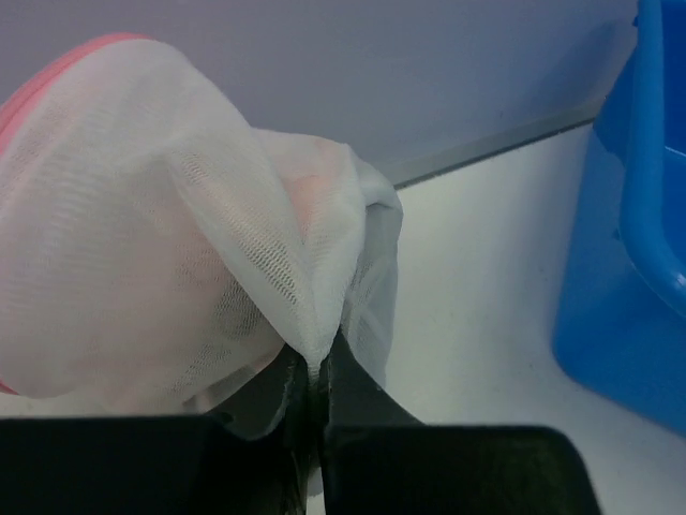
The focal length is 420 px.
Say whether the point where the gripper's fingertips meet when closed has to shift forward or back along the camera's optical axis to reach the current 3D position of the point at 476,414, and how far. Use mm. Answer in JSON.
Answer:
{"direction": "forward", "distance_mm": 97}

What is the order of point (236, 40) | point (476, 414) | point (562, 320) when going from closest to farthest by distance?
point (236, 40)
point (476, 414)
point (562, 320)

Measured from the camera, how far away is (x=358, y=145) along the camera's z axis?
11.97 inches

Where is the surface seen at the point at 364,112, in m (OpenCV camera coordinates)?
(0.010, -0.101, 0.283)

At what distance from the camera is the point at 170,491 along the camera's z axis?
3.0cm

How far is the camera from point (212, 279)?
13.5cm

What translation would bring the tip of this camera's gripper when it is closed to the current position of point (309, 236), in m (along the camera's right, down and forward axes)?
(-0.004, -0.032, -0.023)

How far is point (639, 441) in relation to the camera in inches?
9.84

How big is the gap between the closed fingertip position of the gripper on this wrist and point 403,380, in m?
0.12

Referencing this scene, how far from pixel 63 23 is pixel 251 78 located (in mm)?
84

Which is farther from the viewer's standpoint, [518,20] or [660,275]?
[518,20]

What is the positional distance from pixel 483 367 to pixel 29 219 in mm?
242

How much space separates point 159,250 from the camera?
0.430 ft

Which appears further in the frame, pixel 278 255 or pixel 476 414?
pixel 476 414

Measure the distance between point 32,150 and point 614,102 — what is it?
0.44 metres

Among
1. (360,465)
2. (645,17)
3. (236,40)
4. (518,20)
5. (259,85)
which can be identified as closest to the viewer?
(360,465)

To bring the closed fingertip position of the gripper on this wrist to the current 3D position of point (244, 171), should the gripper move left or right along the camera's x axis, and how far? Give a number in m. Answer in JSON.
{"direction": "left", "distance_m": 0.022}

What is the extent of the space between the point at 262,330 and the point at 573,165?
14.91 inches

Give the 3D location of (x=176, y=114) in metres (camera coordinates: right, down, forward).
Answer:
(-0.055, -0.046, 0.130)

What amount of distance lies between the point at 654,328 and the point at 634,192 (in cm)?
6.5

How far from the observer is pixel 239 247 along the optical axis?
0.11 meters

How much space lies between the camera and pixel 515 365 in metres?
0.27

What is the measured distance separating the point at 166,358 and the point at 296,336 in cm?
5.5

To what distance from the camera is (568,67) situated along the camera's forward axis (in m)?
0.39

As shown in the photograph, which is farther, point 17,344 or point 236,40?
point 236,40

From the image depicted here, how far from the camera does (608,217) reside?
270 millimetres

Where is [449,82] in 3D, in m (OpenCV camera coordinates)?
(0.074, -0.132, 0.307)
